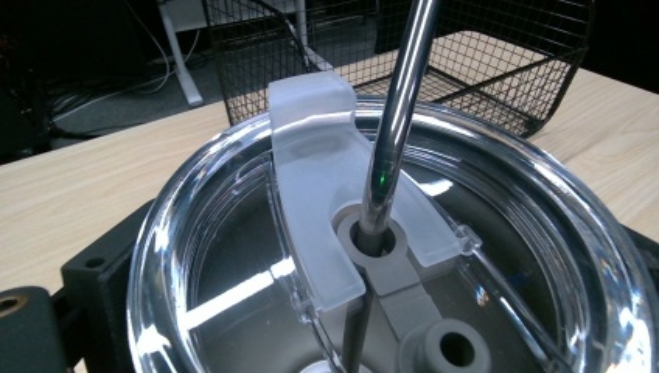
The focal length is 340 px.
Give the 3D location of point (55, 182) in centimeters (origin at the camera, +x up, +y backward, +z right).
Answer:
(0.5, -35.9, -29.5)

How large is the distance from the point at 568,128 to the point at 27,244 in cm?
60.5

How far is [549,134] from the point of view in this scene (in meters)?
0.419

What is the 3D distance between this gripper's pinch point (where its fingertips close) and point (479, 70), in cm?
56.1

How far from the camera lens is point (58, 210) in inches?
12.97

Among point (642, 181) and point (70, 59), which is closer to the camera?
point (642, 181)

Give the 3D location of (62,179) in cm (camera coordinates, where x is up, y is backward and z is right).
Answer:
(0.8, -36.3, -29.0)

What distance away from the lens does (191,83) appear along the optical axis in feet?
5.813

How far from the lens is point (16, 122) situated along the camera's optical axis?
1.185 m

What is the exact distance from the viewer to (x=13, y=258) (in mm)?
289

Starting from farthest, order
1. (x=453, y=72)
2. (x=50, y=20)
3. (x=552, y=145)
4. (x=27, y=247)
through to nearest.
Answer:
(x=50, y=20) → (x=453, y=72) → (x=552, y=145) → (x=27, y=247)

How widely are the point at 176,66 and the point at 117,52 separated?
1.134ft

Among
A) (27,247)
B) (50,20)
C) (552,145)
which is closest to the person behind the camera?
(27,247)

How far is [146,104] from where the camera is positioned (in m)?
1.671

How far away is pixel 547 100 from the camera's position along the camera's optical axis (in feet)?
1.409

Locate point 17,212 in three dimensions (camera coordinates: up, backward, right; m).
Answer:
(-0.025, -0.328, -0.306)

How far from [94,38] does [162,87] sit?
1.247 feet

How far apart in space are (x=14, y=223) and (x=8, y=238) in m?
0.020

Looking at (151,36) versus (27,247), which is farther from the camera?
(151,36)

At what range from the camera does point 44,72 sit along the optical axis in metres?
1.575

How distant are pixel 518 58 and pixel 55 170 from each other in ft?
2.404

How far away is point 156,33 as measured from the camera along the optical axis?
1829mm

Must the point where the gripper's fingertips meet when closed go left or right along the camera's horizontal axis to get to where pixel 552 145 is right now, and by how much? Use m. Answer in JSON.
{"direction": "right", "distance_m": 0.258}

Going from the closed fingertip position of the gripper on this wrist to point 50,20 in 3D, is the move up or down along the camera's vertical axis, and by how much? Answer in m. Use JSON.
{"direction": "up", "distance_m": 0.710}

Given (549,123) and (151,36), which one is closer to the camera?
(549,123)

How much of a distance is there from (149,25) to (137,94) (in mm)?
381

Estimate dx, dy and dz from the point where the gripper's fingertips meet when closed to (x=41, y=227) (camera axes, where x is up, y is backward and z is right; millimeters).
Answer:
(-31, -201, -281)
